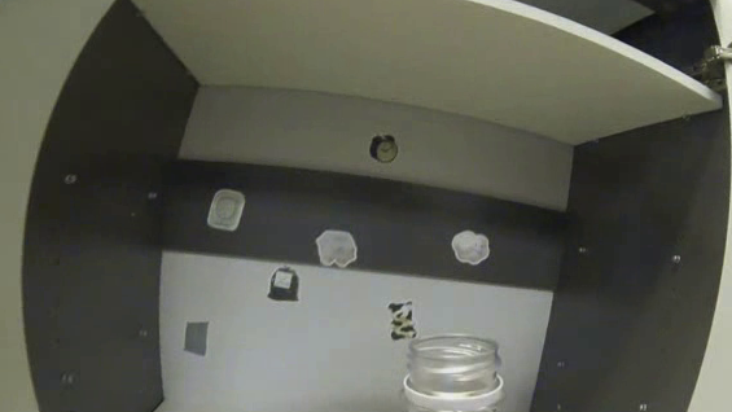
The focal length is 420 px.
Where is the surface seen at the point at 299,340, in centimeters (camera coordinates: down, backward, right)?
(16.8, -44.6, -8.0)

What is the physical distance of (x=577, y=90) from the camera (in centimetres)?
34.6

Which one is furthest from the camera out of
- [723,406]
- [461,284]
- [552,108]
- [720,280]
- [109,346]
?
[461,284]

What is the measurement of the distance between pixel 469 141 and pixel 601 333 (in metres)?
0.295

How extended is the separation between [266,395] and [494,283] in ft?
1.043

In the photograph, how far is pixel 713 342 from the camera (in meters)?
0.209

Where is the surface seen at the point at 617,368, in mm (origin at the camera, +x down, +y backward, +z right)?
(171, -316, 242)

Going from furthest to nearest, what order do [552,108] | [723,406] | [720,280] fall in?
[552,108], [720,280], [723,406]

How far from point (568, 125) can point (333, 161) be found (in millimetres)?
274

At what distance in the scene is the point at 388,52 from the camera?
0.360 metres

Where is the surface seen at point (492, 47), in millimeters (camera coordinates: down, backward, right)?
(-156, -315, 95)

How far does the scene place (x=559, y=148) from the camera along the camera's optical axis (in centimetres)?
50.1

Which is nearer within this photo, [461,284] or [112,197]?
[112,197]

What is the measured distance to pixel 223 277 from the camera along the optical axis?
17.60 inches

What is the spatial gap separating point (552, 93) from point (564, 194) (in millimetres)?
186

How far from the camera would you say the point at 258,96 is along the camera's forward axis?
472mm

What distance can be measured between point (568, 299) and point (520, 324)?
0.233 feet

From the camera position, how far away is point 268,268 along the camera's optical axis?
453 millimetres

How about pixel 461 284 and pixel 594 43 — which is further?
pixel 461 284

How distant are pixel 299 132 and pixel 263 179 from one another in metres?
0.071

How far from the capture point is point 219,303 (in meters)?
0.444

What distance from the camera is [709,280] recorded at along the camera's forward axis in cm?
23.7

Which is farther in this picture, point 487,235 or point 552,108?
point 487,235
